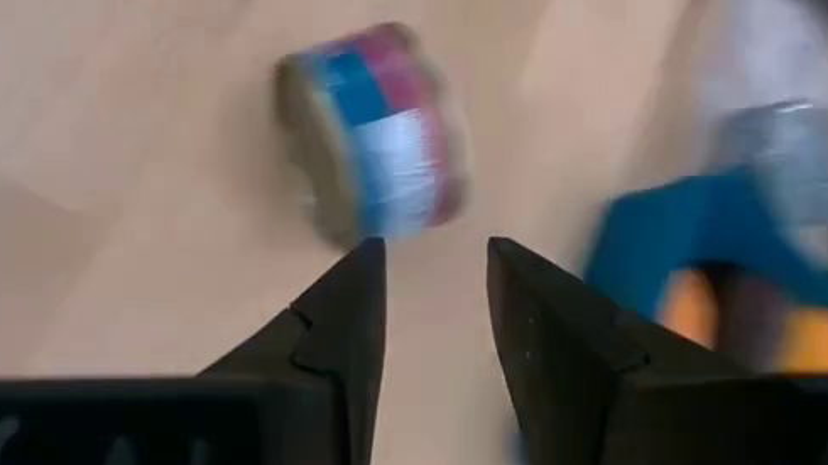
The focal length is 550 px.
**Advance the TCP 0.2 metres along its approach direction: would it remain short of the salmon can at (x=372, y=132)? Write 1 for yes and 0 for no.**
0

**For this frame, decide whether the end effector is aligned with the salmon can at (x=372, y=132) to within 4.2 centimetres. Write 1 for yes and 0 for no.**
1

